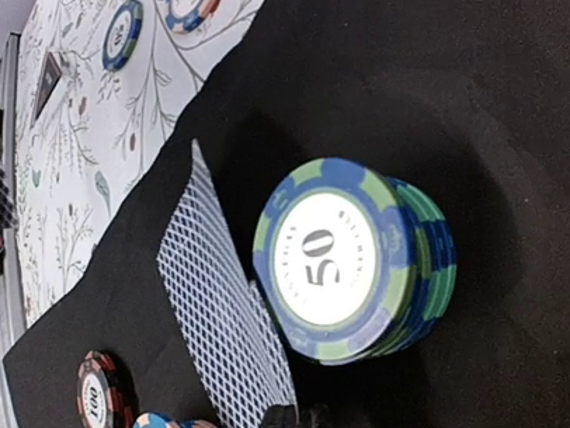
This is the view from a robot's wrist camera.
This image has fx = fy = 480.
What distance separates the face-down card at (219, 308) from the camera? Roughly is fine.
About 13 centimeters.
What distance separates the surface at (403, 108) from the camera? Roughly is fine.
About 10 centimeters.
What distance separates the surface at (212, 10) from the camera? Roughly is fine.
About 17 centimeters.
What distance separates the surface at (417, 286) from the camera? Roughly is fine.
About 8 centimeters.
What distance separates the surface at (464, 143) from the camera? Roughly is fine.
About 9 centimeters.
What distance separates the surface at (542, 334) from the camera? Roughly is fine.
About 8 centimeters.
